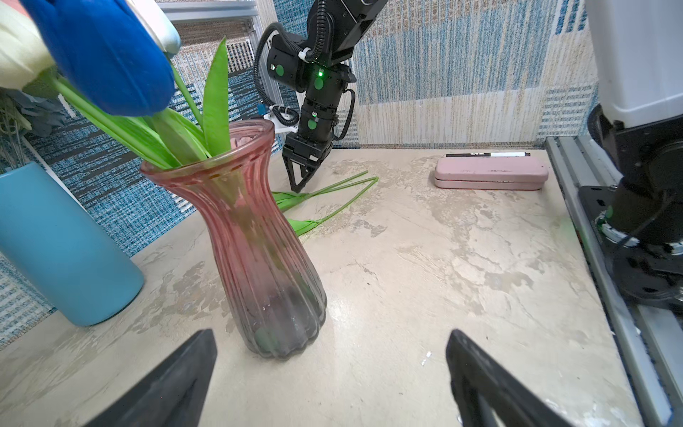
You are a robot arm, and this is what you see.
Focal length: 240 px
Input: What's the along-axis gap between the gripper tips and the pink case seen at (491, 173)? Tell me briefly.
Output: I'd say 32.7 cm.
Input: Determine if the pink case seen at (491, 173) is positioned left of the end effector. Return a boolean.
Output: False
